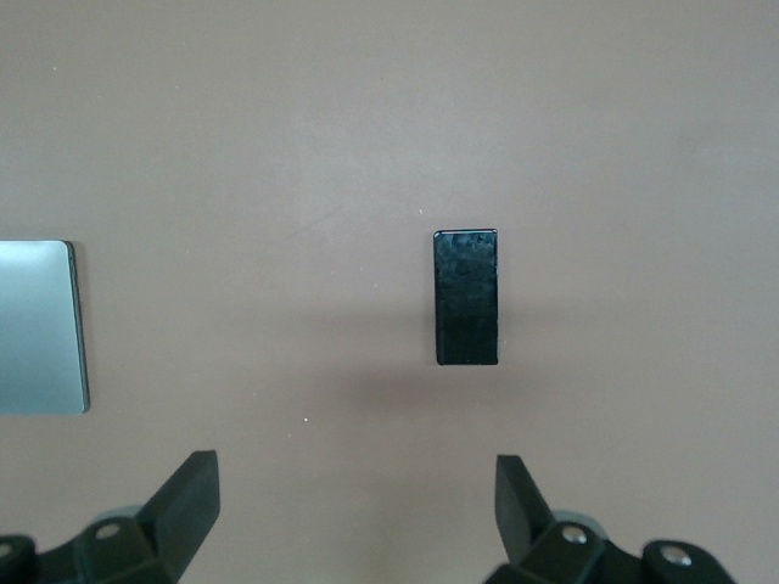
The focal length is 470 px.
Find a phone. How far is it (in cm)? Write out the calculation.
Position in the image: (464, 252)
Edges: (465, 230), (465, 364)
Size in the image = 364 − 230 = 134 px
Physical size ≈ 15.4 cm
Depth = focal length × physical size / size in the image = 470 × 15.4 / 134 = 54.0 cm
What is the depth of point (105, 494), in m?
0.590
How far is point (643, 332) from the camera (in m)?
0.546
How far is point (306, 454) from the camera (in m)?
0.576
